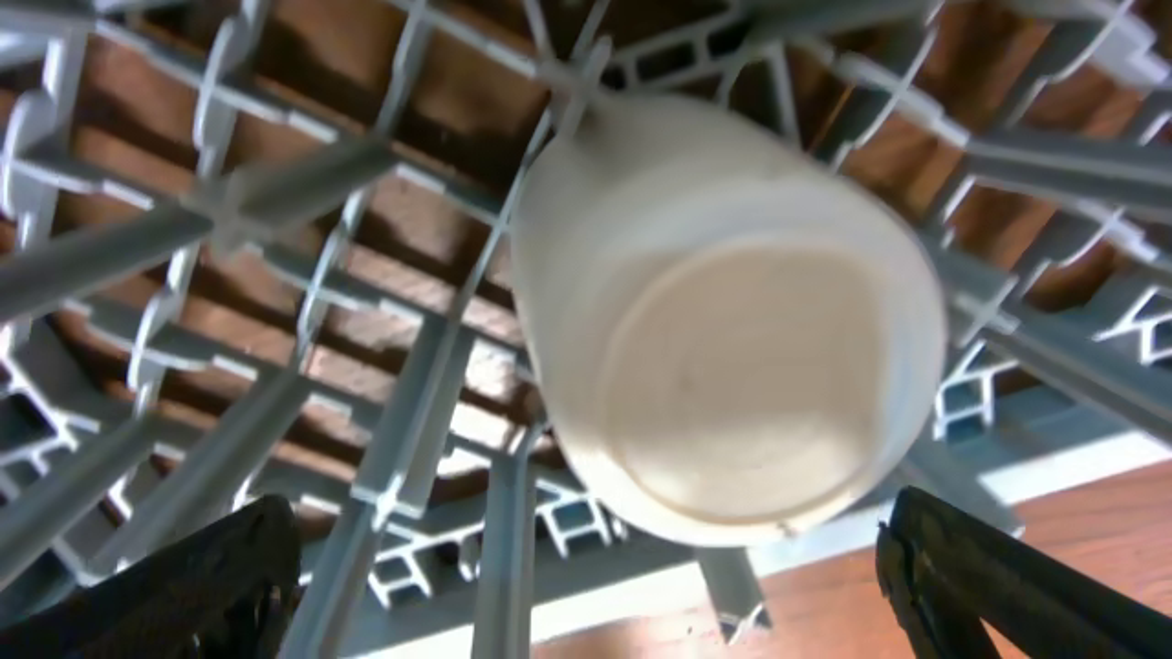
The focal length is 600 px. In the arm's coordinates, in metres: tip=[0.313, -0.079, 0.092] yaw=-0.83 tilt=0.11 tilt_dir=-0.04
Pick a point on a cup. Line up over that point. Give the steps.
Cup: pixel (724, 319)
Where the gripper would land: (556, 328)
Error right in the image ≈ 0.022 m
Error up in the image ≈ 0.037 m
Image right, in the arm's axes = (cos(yaw), sin(yaw)) = (cos(-0.83), sin(-0.83)) = (0.675, -0.738)
Image up, in the arm's axes = (-sin(yaw), cos(yaw)) = (0.738, 0.675)
Move = error right × image right + error up × image up = 0.022 × (0.675, -0.738) + 0.037 × (0.738, 0.675) = (0.042, 0.009) m
Goal = tip + move = (0.313, -0.079) + (0.042, 0.009) = (0.355, -0.070) m
Length of the move = √(0.042² + 0.009²) = 0.043 m
Lined up to begin with (within 0.02 m)? 0.043 ≥ 0.02, so no
